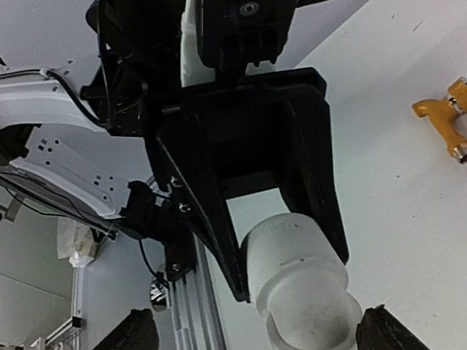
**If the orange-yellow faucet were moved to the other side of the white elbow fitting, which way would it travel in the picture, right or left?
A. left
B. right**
A

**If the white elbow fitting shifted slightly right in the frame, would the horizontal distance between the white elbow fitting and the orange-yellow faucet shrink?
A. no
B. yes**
B

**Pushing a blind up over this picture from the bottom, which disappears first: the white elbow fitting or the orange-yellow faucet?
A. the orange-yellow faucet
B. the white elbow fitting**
B

